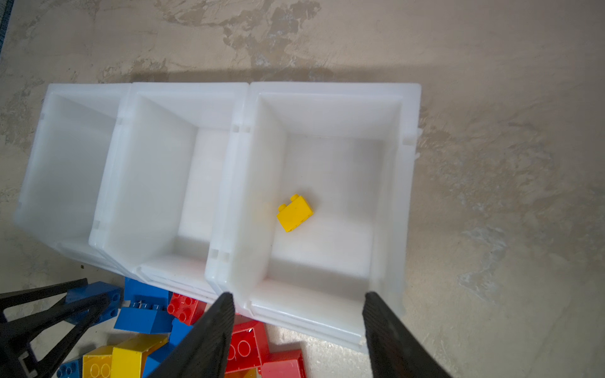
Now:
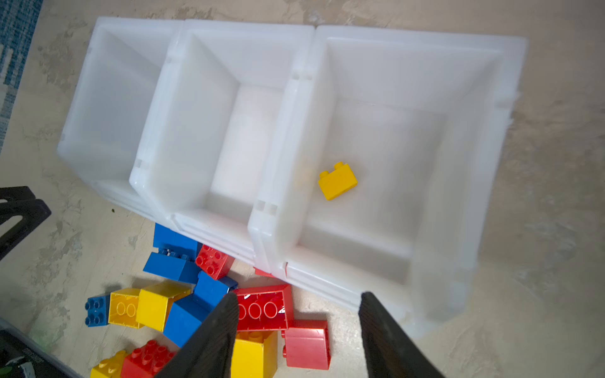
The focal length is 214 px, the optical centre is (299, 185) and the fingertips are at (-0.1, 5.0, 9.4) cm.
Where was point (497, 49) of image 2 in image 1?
[399, 94]
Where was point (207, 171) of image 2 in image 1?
[172, 216]
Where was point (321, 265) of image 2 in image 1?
[285, 298]
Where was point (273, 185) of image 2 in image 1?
[224, 233]
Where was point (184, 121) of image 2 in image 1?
[141, 176]
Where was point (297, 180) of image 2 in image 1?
[251, 222]
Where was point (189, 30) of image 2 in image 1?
[137, 92]
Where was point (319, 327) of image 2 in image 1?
[293, 357]
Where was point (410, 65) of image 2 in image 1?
[337, 108]
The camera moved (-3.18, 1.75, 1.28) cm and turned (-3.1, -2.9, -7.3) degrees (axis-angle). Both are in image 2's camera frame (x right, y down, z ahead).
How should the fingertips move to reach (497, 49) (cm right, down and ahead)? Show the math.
Same point in image 1: (399, 94)
Lens distortion: small
Corrected for the turn = (399, 94) rotated by (3.1, 2.9, 7.3) degrees = (427, 92)
Shift in x = 427 − 497 = -70 px
Pixels from centre = 427 − 299 = 128 px
Depth = (focal length × move right − pixels from centre × move ahead) / shift = (214 × (-3.18) − 128 × 1.28) / (-70) = (-680.52 − 163.84) / (-70) = -844.36 / (-70) = 12.1 cm
Right of the camera ≈ 11.3 cm
Down from the camera ≈ -7.3 cm
Offset = (right, down, depth) − fingertips = (11.3, -7.3, 12.1) − (-0.1, 5.0, 9.4) = (11.4, -12.3, 2.7) cm
Is that point where the fingertips would close? no
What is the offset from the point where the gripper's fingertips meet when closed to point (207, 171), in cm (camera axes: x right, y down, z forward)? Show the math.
Same point in image 1: (172, 216)
Lens distortion: small
Corrected for the turn = (172, 216) rotated by (3.1, 2.9, 7.3) degrees = (185, 188)
Shift in x = 185 − 207 = -22 px
Pixels from centre = 185 − 299 = -114 px
Depth = (focal length × move right − pixels from centre × move ahead) / shift = (214 × (-3.18) − (-114) × 1.28) / (-22) = (-680.52 − (-145.92)) / (-22) = -534.6 / (-22) = 24.3 cm
Right of the camera = (x − centre x) × depth / focal length = (207 − 299) × 24.3 / 214 = -10.4 cm
Down from the camera = (y − centre y) × depth / focal length = (171 − 185) × 24.3 / 214 = -1.6 cm
Offset = (right, down, depth) − fingertips = (-10.4, -1.6, 24.3) − (-0.1, 5.0, 9.4) = (-10.3, -6.6, 14.9) cm
Is that point where the fingertips would close? no
